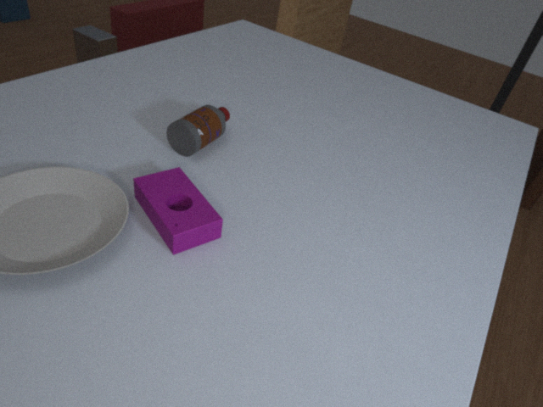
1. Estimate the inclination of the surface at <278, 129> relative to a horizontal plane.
0 deg
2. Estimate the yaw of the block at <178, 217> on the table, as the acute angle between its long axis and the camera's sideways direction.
54 deg
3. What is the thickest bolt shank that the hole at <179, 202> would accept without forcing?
1.5 inches
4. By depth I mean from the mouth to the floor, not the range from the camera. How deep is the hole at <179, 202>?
1.0 inches
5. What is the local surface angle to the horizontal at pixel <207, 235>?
90 deg
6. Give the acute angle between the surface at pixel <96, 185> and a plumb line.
59 deg
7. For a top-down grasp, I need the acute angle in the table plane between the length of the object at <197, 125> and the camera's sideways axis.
61 deg
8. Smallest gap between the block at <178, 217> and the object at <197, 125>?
2.8 inches
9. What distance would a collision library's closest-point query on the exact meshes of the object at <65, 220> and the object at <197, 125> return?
5.9 inches
